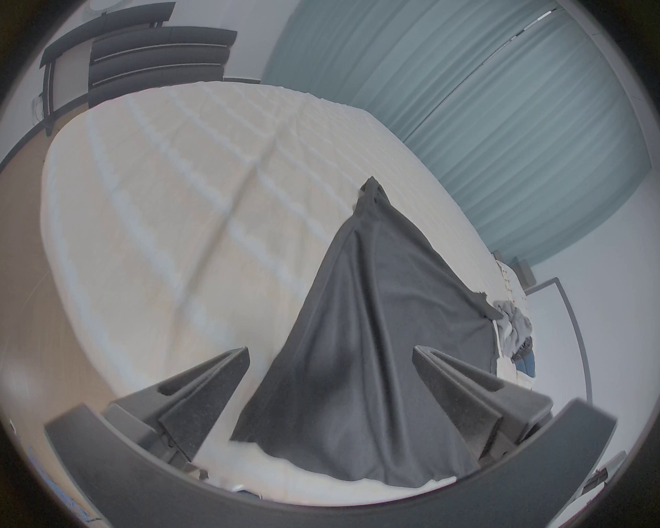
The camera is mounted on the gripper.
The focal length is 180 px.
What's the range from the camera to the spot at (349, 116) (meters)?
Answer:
It's about 0.618 meters away.
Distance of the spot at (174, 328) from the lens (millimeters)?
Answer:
It's 98 millimeters away.
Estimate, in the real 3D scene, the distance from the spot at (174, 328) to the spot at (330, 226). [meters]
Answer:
It's about 0.195 meters.
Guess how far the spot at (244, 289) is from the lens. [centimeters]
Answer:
The depth is 14.0 centimeters.
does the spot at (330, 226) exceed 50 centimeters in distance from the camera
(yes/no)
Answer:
No.
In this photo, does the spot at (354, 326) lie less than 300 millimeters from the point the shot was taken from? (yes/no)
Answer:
Yes.
